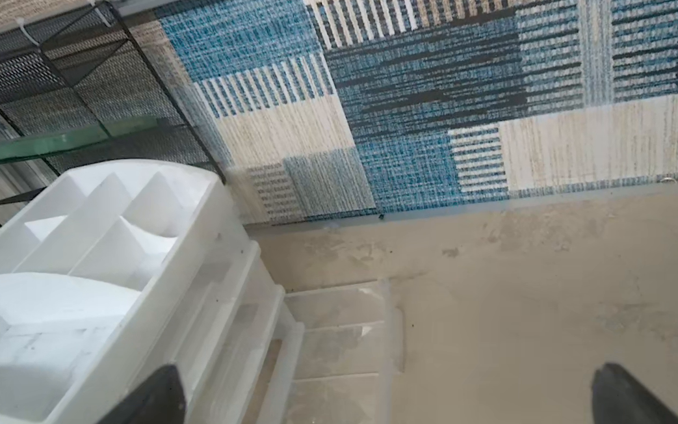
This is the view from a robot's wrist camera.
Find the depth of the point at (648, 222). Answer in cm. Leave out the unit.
50
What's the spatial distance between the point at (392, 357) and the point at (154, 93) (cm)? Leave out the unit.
50
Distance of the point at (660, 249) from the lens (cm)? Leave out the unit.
47
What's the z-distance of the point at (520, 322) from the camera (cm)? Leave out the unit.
48
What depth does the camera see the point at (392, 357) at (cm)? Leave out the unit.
51
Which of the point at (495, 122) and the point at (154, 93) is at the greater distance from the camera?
point at (154, 93)
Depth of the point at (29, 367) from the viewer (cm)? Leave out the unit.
38
